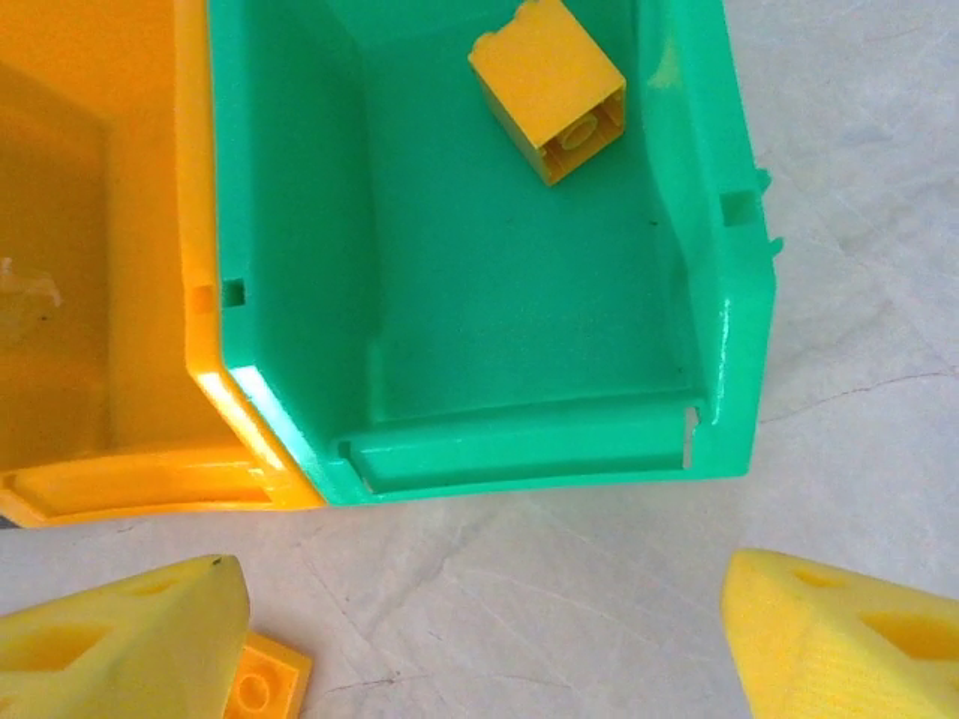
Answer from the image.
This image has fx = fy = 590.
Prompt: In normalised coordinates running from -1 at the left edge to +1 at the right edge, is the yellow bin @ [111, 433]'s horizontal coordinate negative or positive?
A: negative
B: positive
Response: A

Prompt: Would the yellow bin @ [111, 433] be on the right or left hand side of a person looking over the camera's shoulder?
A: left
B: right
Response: A

